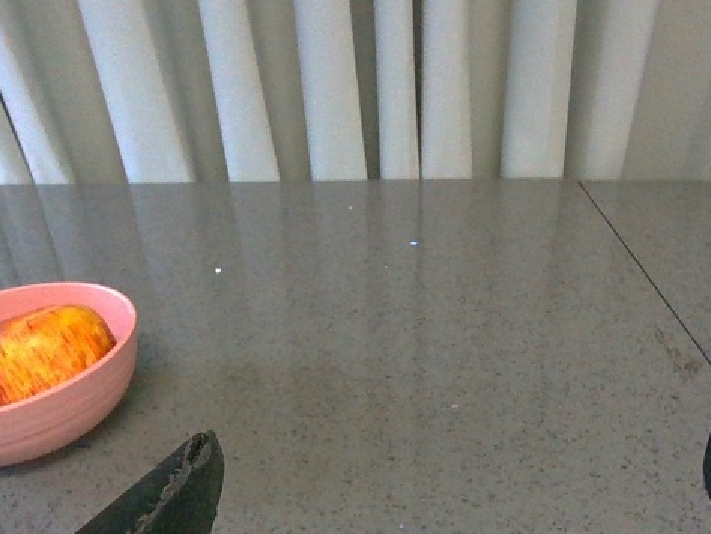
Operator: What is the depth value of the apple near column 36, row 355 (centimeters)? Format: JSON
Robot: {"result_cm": 32.0}
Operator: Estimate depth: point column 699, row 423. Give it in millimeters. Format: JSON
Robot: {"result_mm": 321}
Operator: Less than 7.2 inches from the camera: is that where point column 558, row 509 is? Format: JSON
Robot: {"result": false}
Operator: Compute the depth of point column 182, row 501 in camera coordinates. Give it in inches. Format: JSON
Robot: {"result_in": 3.3}
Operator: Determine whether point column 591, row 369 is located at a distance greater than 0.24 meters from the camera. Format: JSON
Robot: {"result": true}
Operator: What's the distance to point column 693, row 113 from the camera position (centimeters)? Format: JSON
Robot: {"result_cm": 69.8}
